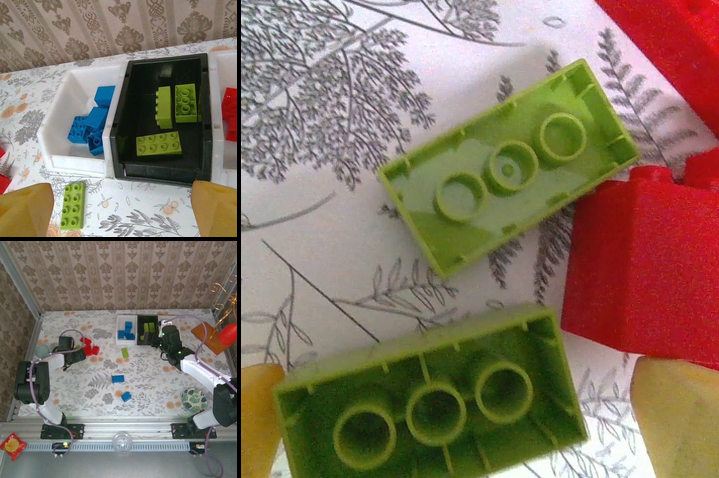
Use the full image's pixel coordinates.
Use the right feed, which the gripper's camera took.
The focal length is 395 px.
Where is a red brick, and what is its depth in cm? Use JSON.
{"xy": [656, 266], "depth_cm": 8.5}
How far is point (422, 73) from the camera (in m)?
0.114
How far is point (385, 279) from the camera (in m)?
0.108
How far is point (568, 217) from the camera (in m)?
0.117
